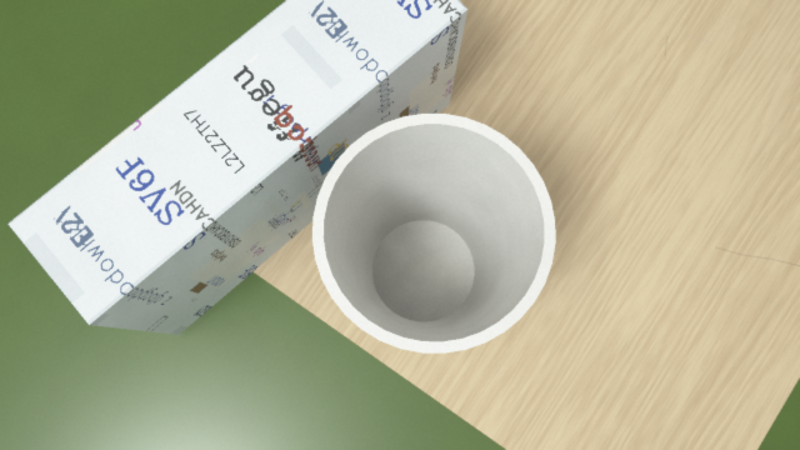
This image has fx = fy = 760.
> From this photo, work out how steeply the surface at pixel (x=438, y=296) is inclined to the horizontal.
~0°
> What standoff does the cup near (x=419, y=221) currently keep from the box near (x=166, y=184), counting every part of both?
~13 mm
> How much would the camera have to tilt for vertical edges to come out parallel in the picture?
~80°
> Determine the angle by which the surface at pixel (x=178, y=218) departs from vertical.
~90°
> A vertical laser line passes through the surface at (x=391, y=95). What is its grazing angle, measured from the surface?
~0°
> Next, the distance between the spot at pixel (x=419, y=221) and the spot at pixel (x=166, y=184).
~114 mm
